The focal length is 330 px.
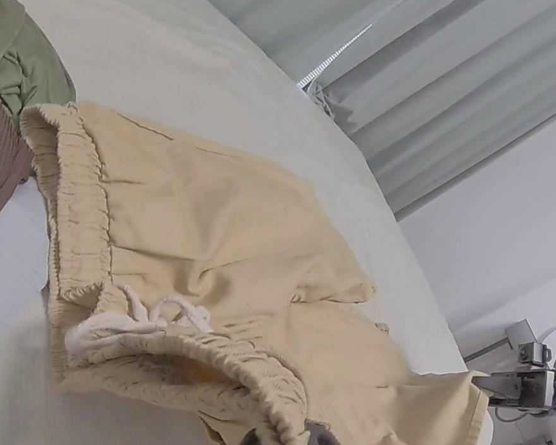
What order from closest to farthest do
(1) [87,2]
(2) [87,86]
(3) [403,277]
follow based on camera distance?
(2) [87,86] < (1) [87,2] < (3) [403,277]

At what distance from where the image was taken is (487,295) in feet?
6.69

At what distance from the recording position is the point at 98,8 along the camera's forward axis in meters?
0.35

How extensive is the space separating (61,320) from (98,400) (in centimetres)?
4.4

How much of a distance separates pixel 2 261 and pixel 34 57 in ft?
0.49

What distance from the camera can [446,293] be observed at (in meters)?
2.16

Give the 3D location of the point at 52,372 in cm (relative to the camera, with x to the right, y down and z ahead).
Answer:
(-10.8, 6.8, 12.7)

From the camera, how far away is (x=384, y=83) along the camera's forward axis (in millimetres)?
1419

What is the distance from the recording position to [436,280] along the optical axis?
2186 millimetres

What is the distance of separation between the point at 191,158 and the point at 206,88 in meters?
0.23

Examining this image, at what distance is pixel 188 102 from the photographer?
1.311 ft

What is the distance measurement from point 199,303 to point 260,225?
0.11 meters

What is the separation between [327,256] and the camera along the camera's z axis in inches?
14.36

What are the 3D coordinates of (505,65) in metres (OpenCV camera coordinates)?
(1.161, -0.838, 1.419)

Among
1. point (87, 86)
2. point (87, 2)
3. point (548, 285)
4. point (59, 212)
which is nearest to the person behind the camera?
point (59, 212)

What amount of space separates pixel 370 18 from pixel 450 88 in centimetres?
62.6

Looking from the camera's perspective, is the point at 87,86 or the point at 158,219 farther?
the point at 87,86

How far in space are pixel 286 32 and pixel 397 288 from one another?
1.01m

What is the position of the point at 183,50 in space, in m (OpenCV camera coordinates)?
(-0.151, -0.278, 0.492)

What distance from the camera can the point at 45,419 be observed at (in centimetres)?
11.1

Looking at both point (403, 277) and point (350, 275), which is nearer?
point (350, 275)

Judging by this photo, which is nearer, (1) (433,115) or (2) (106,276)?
(2) (106,276)

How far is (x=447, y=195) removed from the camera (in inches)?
85.87
